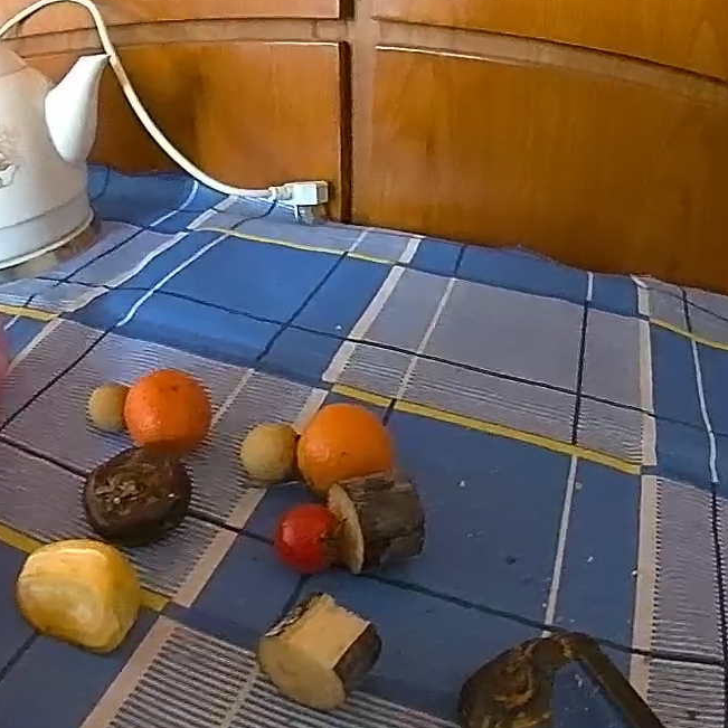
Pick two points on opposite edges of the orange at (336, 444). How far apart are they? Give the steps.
Real size ≈ 3.8 cm
Edges: (297, 459), (384, 428)
Size in the image = √((384 - 297)² + (459 - 428)²) = 92 px
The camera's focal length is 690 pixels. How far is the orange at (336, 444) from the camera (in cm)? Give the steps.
Depth = focal length × real size / size in the image = 690 × 3.8 / 92 = 28.5 cm
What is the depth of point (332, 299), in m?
0.43
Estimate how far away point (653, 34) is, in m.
0.36
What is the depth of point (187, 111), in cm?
54.1
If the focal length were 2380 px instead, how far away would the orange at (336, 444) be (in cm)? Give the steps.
Depth = focal length × real size / size in the image = 2380 × 3.8 / 92 = 98.3 cm
